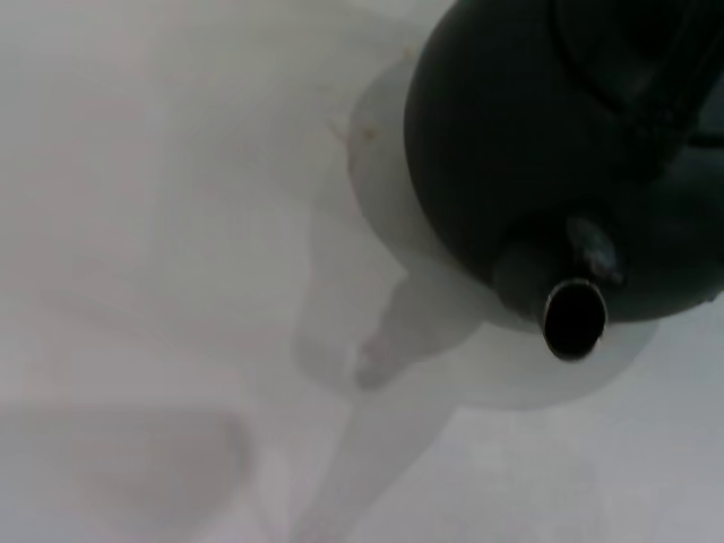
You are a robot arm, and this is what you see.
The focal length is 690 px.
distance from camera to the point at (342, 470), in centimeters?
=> The point at (342, 470) sits about 22.4 centimeters away.
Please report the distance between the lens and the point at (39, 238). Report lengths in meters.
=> That's 0.231 meters.
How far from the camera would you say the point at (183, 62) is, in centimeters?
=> It's about 26.1 centimeters away.
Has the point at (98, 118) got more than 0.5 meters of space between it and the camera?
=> No
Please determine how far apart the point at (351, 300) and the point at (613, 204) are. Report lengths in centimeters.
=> Looks like 9.5 centimeters.
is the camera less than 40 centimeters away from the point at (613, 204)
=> Yes
